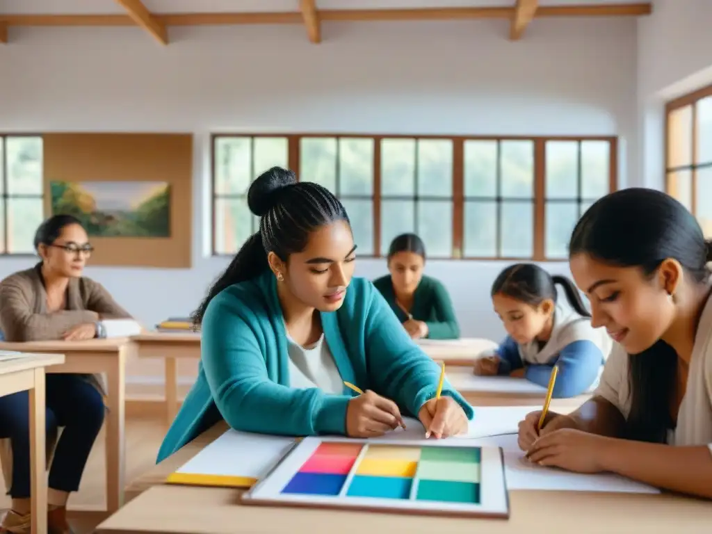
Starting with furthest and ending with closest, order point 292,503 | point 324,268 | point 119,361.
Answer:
point 119,361 → point 324,268 → point 292,503

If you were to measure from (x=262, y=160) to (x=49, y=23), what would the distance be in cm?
203

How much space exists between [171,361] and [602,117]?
12.4 ft

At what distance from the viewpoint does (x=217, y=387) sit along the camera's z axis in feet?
4.31

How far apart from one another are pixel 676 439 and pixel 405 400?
1.74 feet

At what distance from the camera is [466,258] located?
18.7ft

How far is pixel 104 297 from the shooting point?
11.4 feet

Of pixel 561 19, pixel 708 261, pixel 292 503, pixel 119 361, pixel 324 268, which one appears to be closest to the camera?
pixel 292 503

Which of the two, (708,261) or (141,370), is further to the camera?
(141,370)

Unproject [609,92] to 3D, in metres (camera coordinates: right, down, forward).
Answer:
(2.01, -1.38, 5.50)

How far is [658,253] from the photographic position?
3.14 feet

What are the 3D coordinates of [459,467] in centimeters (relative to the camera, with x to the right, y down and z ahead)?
(15, 29, 99)

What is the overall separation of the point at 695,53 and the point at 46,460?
439 centimetres

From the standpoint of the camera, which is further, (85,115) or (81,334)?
(85,115)

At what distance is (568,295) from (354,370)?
114cm

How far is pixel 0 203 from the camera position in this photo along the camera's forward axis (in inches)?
230

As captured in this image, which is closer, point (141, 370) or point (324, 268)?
point (324, 268)

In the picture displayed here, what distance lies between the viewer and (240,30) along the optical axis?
5637 millimetres

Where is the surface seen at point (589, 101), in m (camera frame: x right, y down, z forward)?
(1.86, -1.32, 5.51)

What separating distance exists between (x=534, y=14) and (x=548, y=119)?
81 centimetres

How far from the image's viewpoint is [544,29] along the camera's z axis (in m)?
5.51

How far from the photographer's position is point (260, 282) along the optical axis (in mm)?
1511

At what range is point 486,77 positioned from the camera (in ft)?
18.2
